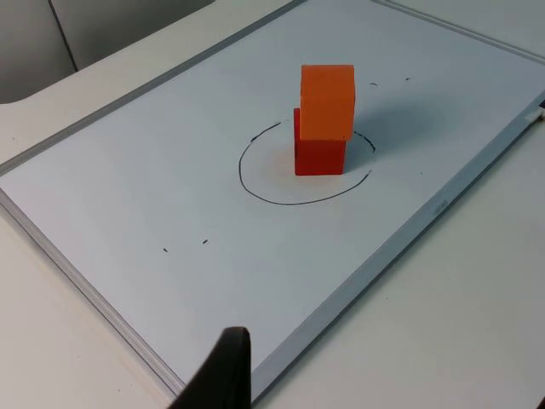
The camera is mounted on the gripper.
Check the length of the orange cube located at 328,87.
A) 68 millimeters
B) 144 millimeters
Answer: A
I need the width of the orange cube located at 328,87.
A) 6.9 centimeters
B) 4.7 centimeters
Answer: B
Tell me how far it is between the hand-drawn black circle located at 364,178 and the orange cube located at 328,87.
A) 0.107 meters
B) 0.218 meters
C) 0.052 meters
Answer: A
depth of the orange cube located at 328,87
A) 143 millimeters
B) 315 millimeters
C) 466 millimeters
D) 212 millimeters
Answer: C
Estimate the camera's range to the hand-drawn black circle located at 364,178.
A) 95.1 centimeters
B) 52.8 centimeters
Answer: B
